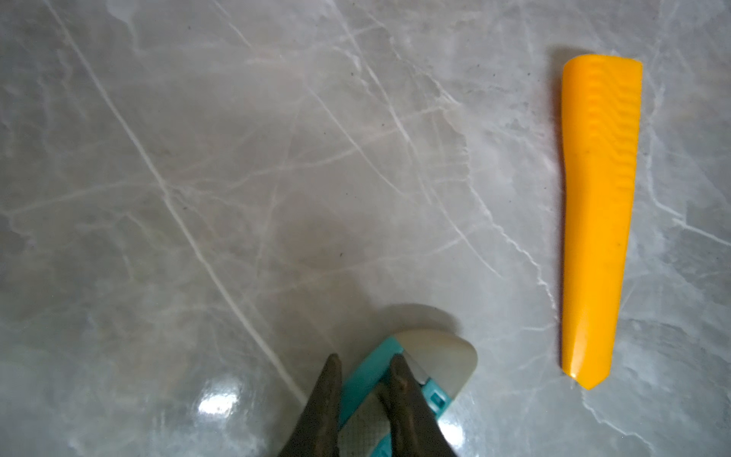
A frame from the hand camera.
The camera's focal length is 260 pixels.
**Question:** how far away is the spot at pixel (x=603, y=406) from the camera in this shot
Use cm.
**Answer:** 12.6 cm.

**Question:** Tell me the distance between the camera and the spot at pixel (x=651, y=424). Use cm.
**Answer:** 13.1 cm.

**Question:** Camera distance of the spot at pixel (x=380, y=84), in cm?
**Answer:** 11.0 cm.

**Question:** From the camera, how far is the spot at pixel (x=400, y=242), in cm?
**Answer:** 11.0 cm.

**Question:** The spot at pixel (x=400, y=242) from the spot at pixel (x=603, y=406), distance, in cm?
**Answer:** 12.9 cm.

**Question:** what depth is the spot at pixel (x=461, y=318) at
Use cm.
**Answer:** 11.4 cm.

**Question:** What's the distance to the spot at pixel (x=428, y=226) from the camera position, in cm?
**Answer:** 11.2 cm.

